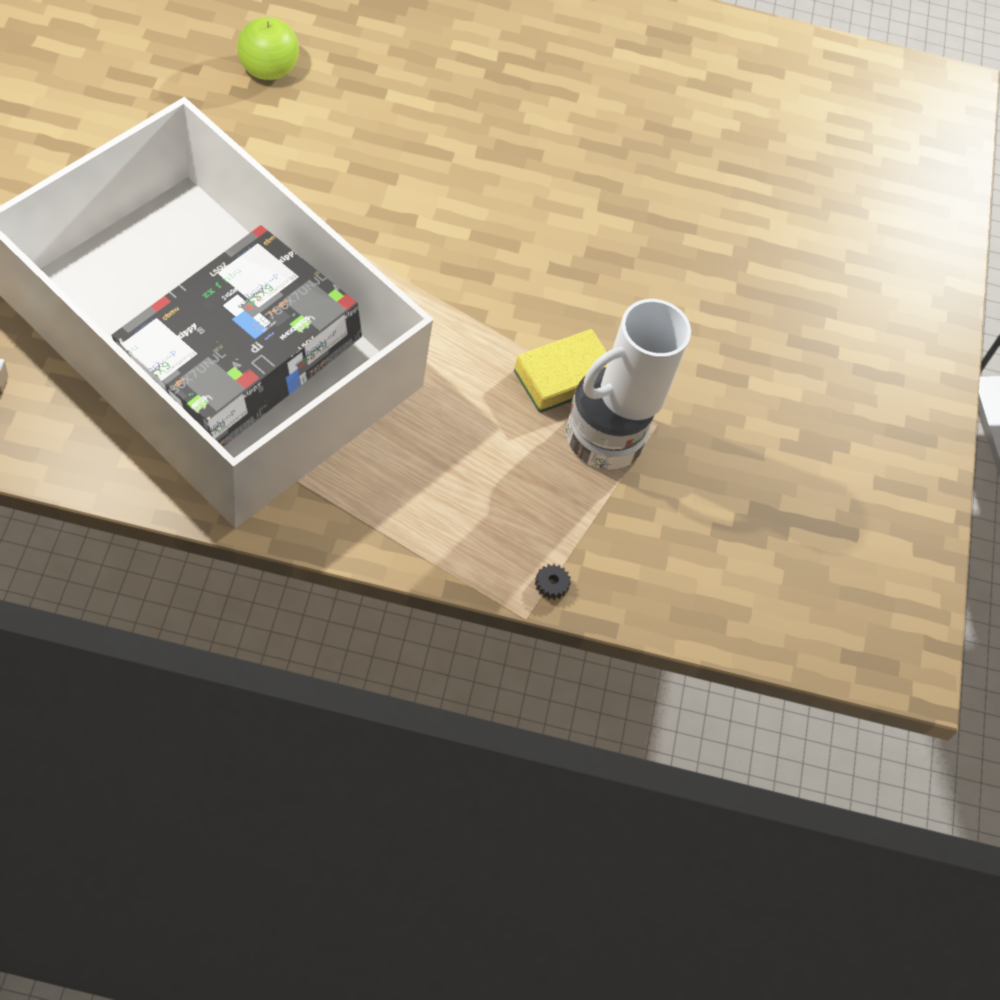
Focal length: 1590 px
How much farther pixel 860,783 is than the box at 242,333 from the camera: 2 feet.
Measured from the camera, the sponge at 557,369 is 6 feet away.
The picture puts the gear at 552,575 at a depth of 5 feet.
